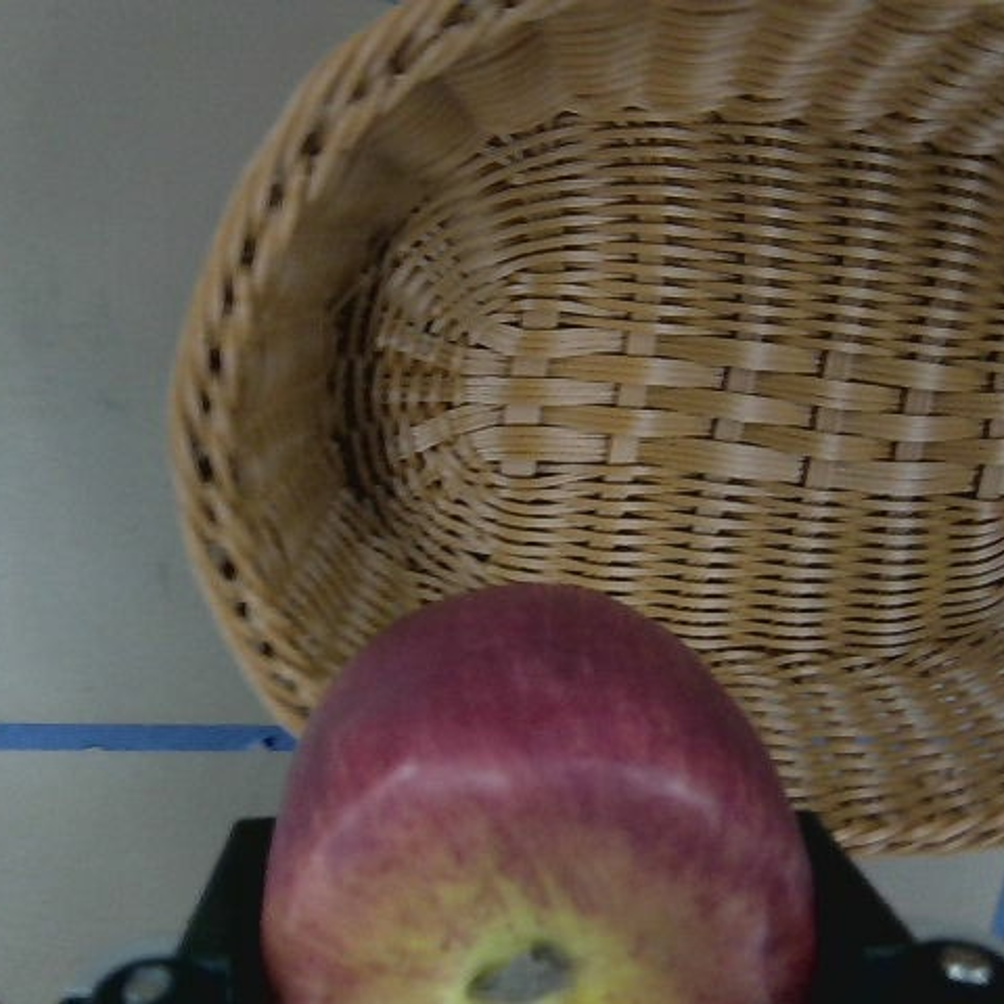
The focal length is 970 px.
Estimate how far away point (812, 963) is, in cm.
12.6
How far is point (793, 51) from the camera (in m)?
0.26
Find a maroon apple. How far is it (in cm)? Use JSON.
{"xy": [534, 810], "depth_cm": 11.4}
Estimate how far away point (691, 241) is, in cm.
29.8
